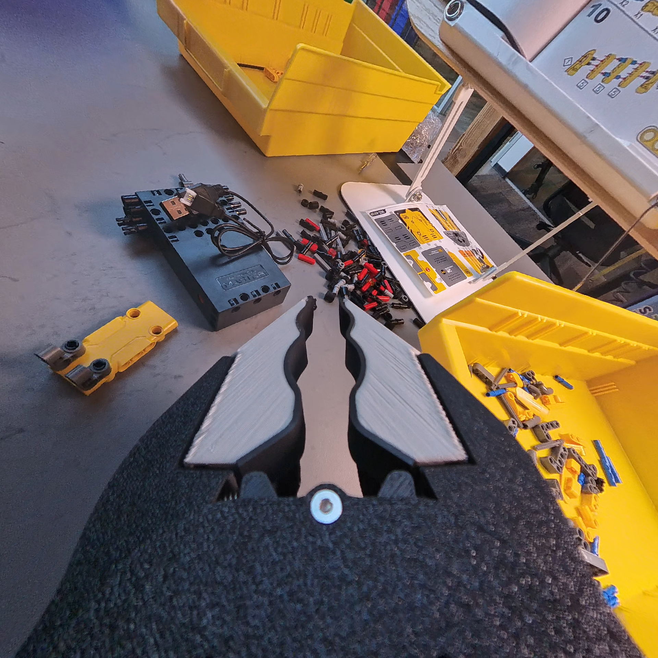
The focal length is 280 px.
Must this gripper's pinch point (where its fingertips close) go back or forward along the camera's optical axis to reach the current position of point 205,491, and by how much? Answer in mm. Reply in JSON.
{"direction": "back", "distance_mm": 95}

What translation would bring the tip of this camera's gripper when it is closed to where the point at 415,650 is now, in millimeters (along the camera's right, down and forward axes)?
(12, 57, -116)

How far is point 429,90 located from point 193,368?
1.454ft

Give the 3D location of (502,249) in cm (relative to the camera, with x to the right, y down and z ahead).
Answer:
(27.8, -12.8, 44.3)

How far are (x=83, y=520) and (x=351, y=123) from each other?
0.411 metres

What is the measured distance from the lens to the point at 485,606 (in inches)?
1.59

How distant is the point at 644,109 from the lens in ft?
0.550

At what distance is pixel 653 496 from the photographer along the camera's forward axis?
276 mm

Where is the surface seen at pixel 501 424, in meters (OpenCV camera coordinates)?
(0.045, 0.025, 0.072)

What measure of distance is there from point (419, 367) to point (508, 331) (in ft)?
0.589

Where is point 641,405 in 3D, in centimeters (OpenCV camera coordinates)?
(33.5, 8.3, 29.7)

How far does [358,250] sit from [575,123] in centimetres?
17.1

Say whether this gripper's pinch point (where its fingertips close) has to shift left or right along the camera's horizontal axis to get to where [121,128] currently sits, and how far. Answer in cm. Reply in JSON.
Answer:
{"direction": "left", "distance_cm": 17.8}

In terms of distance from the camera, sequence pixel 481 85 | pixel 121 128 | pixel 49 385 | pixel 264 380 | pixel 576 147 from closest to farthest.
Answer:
pixel 264 380
pixel 49 385
pixel 576 147
pixel 481 85
pixel 121 128

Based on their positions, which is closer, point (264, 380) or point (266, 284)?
point (264, 380)

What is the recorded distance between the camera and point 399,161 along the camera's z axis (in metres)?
0.445

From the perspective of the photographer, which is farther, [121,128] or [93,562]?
[121,128]

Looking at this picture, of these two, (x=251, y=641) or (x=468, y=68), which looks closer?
(x=251, y=641)

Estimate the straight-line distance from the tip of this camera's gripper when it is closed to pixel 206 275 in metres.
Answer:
0.082

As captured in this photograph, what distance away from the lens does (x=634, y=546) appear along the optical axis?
239mm

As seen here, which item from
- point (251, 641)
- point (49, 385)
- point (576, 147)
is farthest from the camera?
point (576, 147)

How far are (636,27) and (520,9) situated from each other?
0.066 meters

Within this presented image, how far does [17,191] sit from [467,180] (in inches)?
84.64

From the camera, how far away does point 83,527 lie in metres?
0.117

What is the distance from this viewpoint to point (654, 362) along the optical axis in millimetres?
294

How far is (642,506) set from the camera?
0.269 meters

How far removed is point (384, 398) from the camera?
7.9cm
